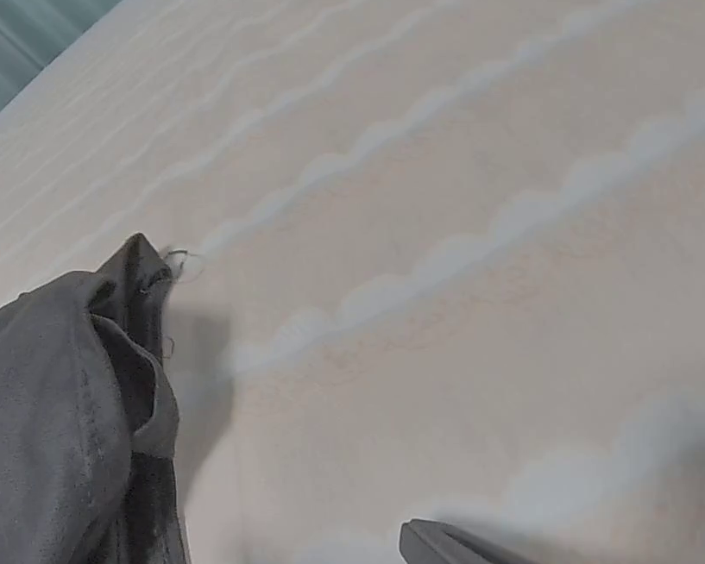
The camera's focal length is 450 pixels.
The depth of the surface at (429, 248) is 16.0 cm.
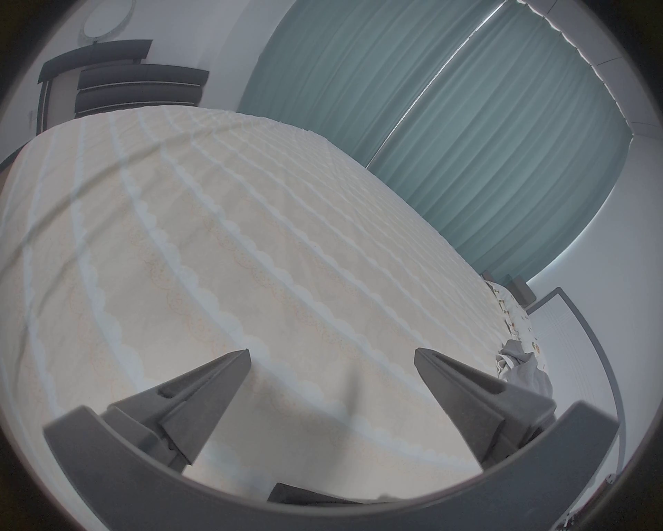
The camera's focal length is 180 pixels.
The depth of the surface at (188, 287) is 12.8 cm.
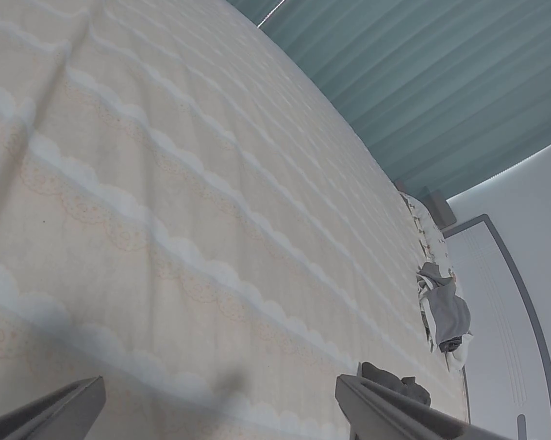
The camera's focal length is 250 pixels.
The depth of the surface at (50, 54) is 13.0 cm.
